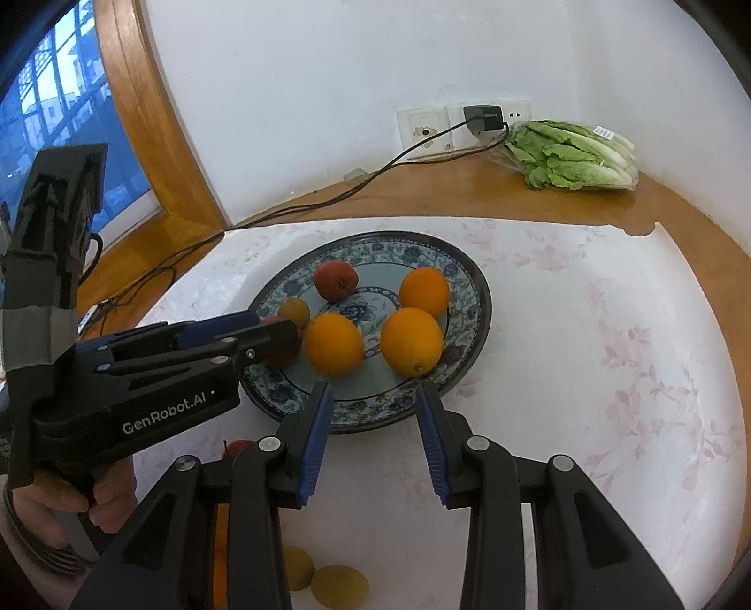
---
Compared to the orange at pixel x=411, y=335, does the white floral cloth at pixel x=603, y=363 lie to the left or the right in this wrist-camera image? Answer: right
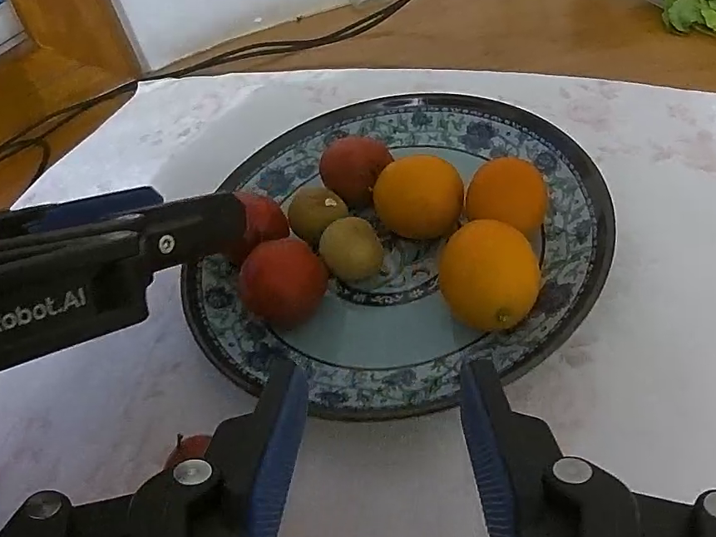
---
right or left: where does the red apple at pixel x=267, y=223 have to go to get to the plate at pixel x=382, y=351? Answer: right
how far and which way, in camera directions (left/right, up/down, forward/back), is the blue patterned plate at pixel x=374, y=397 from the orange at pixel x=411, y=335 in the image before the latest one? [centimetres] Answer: 1.8 left, 3.5 down and 1.1 forward
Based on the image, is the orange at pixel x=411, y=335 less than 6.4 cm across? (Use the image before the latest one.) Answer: yes
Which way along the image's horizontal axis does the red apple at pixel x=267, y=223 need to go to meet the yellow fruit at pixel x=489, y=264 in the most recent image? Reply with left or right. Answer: right
